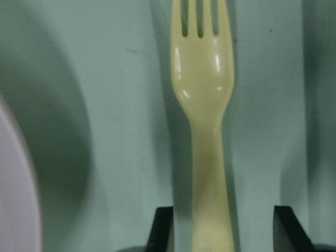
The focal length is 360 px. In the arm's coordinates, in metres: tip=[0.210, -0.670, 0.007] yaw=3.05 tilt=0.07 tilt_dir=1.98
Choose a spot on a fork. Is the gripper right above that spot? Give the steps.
Fork: at (202, 73)
Going straight down, the gripper lands at: (222, 225)
Gap right in the image ≈ -0.008 m
Gap up in the image ≈ 0.070 m
Image right, in the arm's axes = (cos(yaw), sin(yaw)) = (cos(3.05), sin(3.05)) = (-0.996, 0.091)
Image up, in the arm's axes = (-sin(yaw), cos(yaw)) = (-0.091, -0.996)
Move = gap right × image right + gap up × image up = -0.008 × (-0.996, 0.091) + 0.070 × (-0.091, -0.996) = (0.002, -0.070) m
Target = tip + move = (0.210, -0.670) + (0.002, -0.070) = (0.212, -0.740) m
Distance to move = √(0.002² + (-0.070)²) = 0.070 m
Lined up (within 0.02 m)? 0.070 ≥ 0.02, so no
